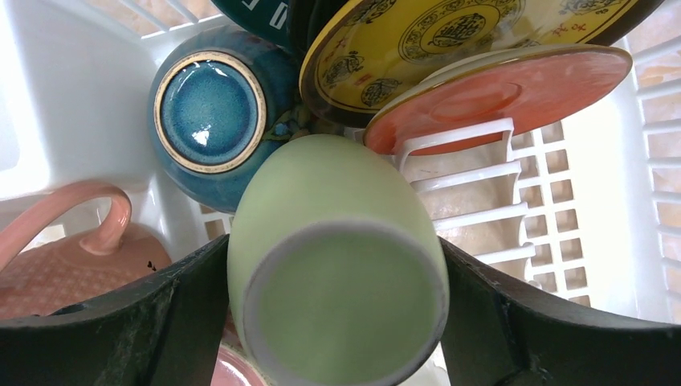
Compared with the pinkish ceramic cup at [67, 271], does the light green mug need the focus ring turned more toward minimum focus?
yes
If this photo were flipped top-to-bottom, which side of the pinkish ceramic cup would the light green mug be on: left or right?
right
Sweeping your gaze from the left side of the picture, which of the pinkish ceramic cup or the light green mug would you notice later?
the light green mug
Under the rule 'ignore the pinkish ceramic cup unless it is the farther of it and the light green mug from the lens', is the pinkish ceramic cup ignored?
no
